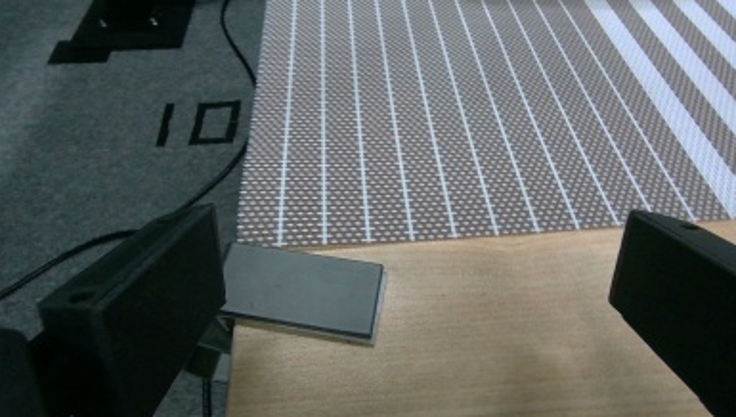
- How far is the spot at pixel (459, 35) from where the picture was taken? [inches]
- 7 inches
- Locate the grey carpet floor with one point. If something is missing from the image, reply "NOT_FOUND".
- (90, 125)
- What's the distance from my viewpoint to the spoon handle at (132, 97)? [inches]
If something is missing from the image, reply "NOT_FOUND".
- NOT_FOUND
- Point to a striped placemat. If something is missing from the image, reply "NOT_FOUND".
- (471, 106)
